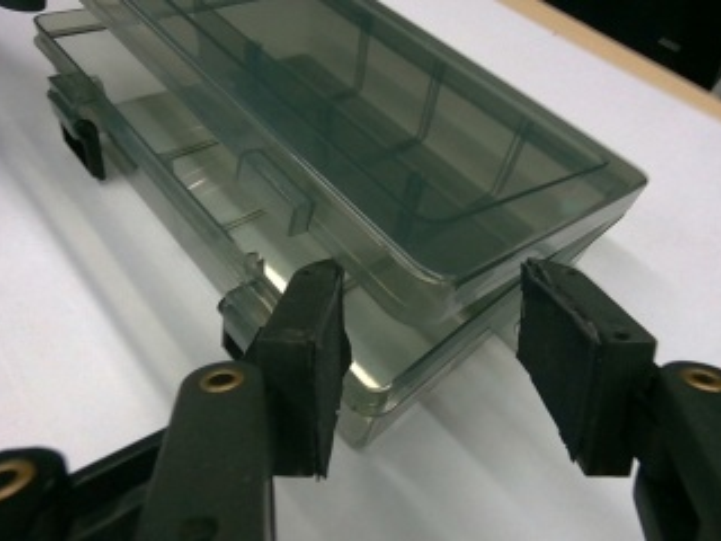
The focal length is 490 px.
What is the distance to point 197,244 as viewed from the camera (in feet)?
0.540

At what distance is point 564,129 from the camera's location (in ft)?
0.617

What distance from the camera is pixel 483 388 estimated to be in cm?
16.1

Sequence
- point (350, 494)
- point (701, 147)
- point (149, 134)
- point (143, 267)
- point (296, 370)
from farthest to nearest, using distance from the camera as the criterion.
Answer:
point (701, 147) > point (149, 134) > point (143, 267) > point (350, 494) > point (296, 370)

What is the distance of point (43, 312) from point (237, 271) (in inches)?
3.08

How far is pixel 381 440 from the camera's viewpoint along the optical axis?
0.480 ft

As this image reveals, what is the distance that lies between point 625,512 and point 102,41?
258 millimetres

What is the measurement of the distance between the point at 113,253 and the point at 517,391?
0.484ft

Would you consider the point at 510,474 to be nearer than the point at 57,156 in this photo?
Yes

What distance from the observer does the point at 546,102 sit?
0.941 ft

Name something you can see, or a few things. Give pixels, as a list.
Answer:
- box (368,136)

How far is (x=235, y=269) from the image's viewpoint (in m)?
0.126

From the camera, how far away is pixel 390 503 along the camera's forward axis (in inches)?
5.32

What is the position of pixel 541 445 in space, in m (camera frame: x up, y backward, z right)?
(-0.055, -0.151, 0.057)

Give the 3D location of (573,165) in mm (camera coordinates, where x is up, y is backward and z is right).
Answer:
(41, -188, 84)

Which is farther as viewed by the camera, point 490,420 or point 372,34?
point 372,34

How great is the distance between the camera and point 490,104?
0.667 feet

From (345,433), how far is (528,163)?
0.132 m
